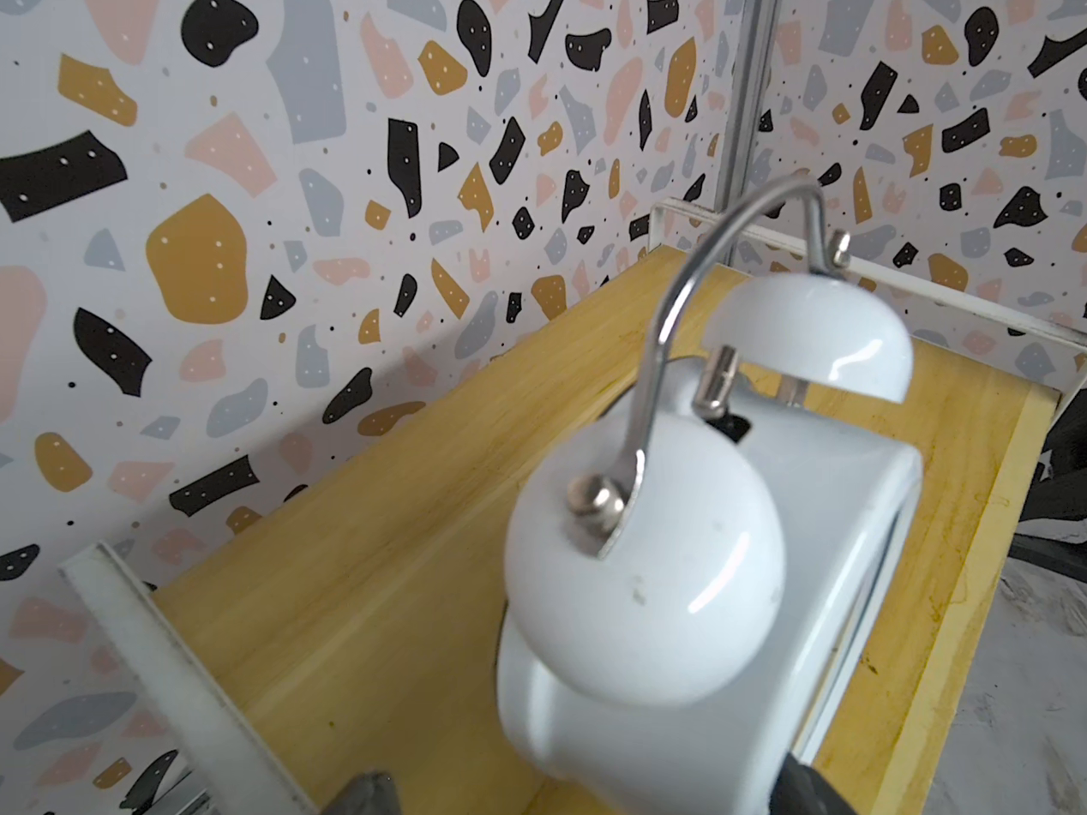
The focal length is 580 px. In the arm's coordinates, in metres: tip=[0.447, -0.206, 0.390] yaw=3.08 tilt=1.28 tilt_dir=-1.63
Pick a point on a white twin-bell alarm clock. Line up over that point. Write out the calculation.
White twin-bell alarm clock: pixel (664, 602)
Where the gripper would land: (588, 796)
Offset right in the image ≈ 0.008 m
Offset up in the image ≈ 0.000 m
Image right, in the arm's axes = (cos(yaw), sin(yaw)) = (cos(3.08), sin(3.08)) = (-0.998, 0.062)
Image up, in the arm's axes = (-sin(yaw), cos(yaw)) = (-0.062, -0.998)
Move = offset right × image right + offset up × image up = 0.008 × (-0.998, 0.062) + 0.000 × (-0.062, -0.998) = (-0.008, 0.000) m
New position = tip + move = (0.447, -0.206) + (-0.008, 0.000) = (0.439, -0.206) m
Length of the move = √((-0.008)² + 0.000²) = 0.008 m
Lined up before moving (within 0.02 m)? 0.008 < 0.02, so yes
